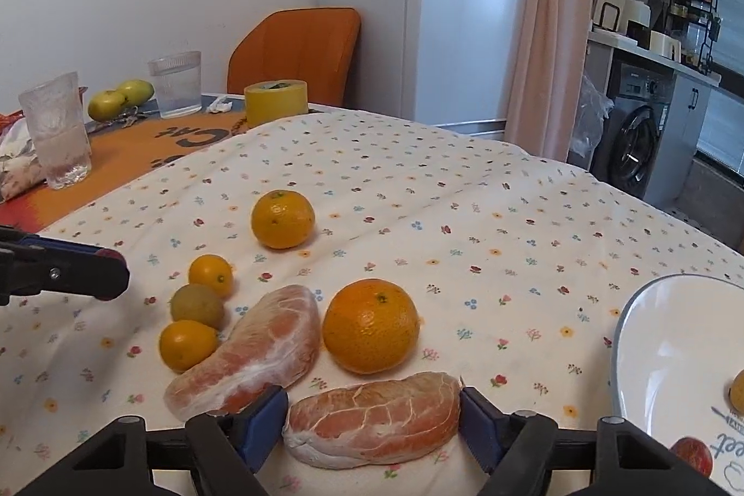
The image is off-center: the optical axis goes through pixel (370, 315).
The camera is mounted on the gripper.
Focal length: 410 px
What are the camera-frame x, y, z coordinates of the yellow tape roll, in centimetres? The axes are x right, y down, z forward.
[-10.7, -23.9, 44.0]
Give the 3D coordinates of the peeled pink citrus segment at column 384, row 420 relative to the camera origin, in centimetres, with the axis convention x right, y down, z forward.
[0.3, 4.0, 12.7]
